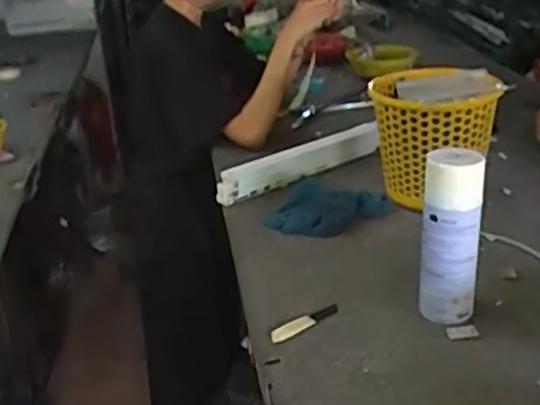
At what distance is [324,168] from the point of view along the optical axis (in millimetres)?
1368

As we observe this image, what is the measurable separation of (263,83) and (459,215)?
825mm

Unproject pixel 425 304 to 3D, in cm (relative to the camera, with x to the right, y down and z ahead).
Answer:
(19.4, 12.8, 86.6)

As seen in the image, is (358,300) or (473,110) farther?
(473,110)

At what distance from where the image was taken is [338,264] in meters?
1.023

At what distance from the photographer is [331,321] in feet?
2.912

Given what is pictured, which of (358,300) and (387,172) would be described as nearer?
(358,300)

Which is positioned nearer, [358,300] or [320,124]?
[358,300]

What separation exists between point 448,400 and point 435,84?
600mm

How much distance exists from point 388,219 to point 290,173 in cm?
23.1

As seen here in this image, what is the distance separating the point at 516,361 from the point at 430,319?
126 millimetres

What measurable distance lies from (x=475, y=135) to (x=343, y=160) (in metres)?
0.327

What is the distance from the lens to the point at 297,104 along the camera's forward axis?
1.703 metres

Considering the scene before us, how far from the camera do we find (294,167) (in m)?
1.341

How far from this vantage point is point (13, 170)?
1817 millimetres

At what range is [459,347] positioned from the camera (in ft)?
2.697

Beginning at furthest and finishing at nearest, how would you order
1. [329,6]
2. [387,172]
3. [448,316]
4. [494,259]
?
[329,6] > [387,172] > [494,259] > [448,316]

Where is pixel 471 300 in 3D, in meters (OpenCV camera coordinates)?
(0.250, 0.121, 0.854)

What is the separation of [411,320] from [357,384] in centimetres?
14.3

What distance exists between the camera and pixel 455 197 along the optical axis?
0.798 metres

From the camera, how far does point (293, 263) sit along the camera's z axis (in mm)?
1035

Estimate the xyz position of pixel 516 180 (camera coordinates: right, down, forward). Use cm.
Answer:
(48.1, -4.3, 134.3)

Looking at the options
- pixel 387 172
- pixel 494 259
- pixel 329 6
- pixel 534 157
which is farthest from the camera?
pixel 329 6
